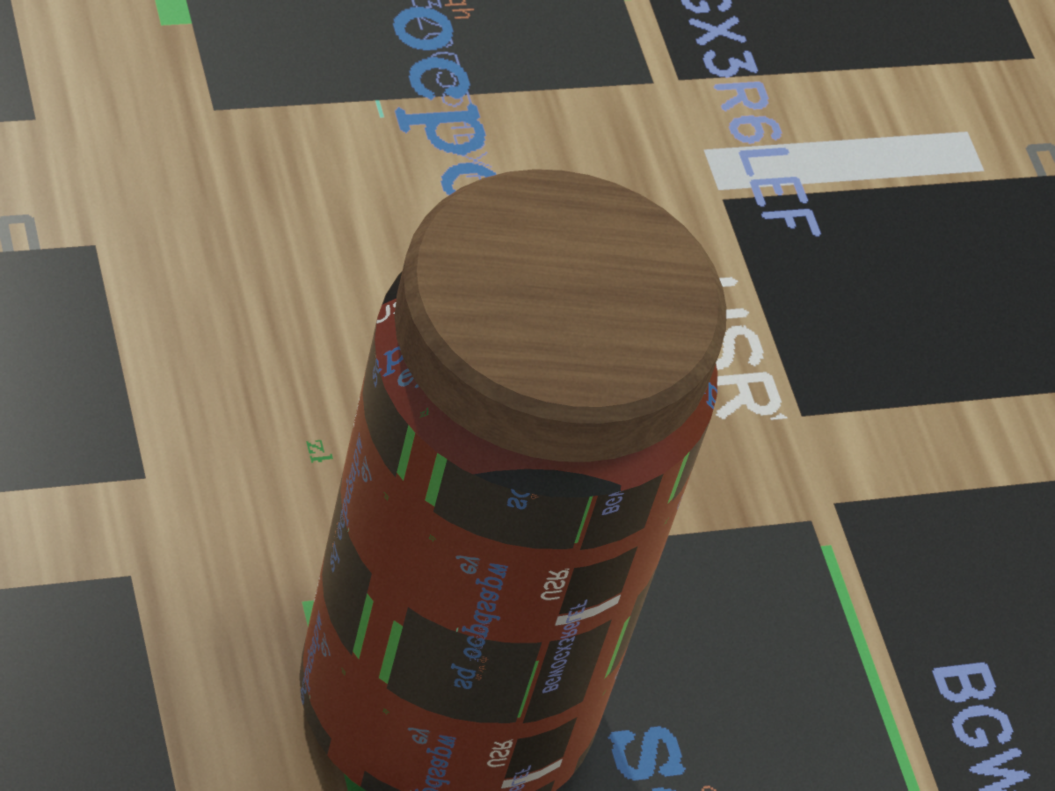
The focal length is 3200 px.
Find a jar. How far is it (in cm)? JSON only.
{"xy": [509, 482], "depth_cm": 55.4}
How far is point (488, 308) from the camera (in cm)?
55.1
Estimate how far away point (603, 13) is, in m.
0.80
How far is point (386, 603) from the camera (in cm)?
59.5
